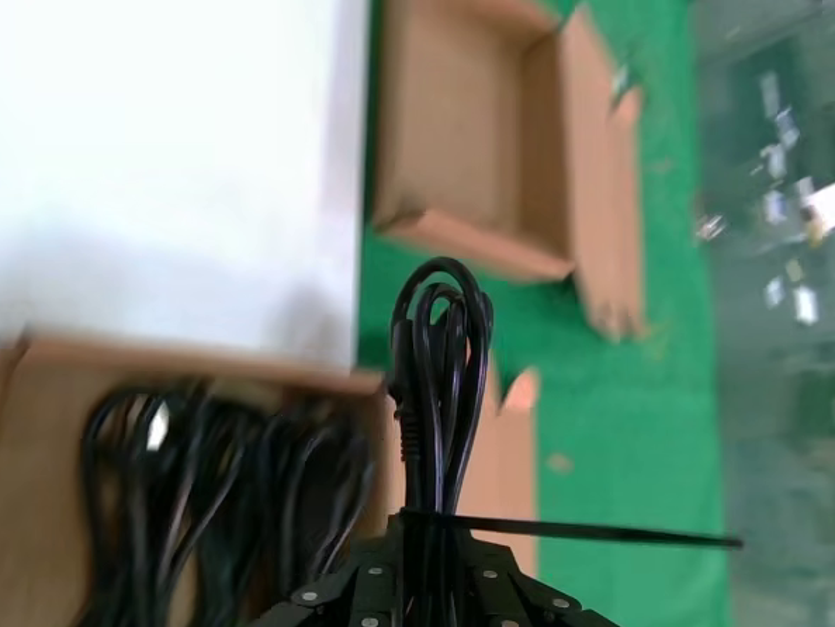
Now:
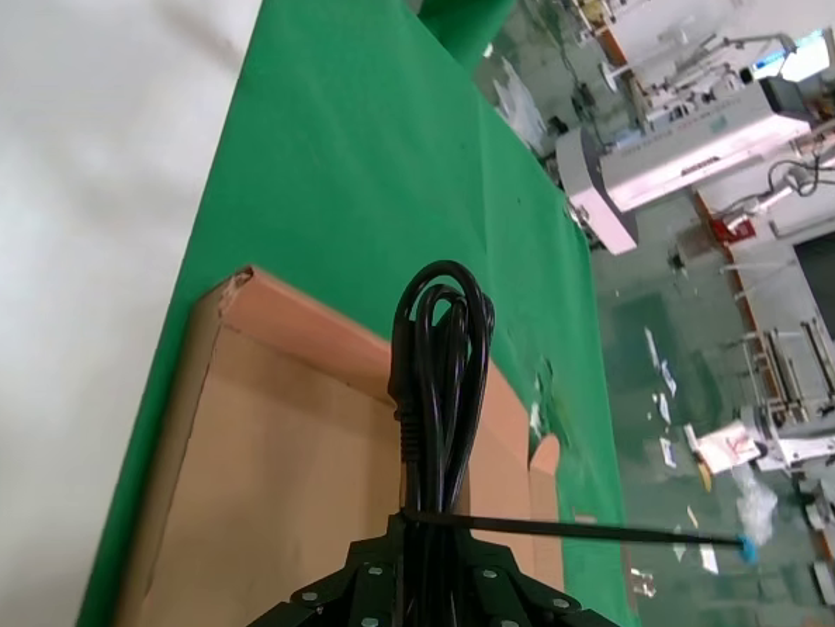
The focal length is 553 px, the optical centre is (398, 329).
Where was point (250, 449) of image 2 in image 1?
[426, 58]
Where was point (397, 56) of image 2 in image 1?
out of view
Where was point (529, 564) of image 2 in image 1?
[612, 178]
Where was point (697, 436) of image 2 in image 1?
[815, 189]
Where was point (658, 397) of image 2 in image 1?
[772, 148]
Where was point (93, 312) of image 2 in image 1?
out of view
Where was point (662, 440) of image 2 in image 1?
[771, 196]
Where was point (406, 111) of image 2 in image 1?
out of view
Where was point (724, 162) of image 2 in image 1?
out of view
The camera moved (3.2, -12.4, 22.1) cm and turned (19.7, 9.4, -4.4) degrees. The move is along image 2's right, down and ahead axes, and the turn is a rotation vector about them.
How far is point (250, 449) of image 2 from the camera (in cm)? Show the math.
In image 1: (426, 58)
Lens distortion: small
Without the rotation = (426, 58) rotated by (-19.7, -9.4, 4.4) degrees = (348, 266)
Shift in y = 266 - 449 = -183 px
Pixels from centre = 266 - 329 = -63 px
Depth = (focal length · move down - pixels from centre · move ahead) / shift = (553 · (-12.4) - (-63) · 22.1) / (-183) = (-6857.2 - (-1392.3)) / (-183) = -5464.9 / (-183) = 29.9 cm
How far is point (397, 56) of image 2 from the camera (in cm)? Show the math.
In image 1: out of view, so can't triangulate
Depth ≈ 54.9 cm
